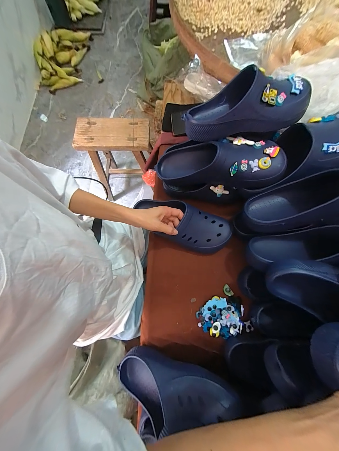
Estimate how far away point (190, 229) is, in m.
0.390
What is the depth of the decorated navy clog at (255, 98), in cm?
32.1
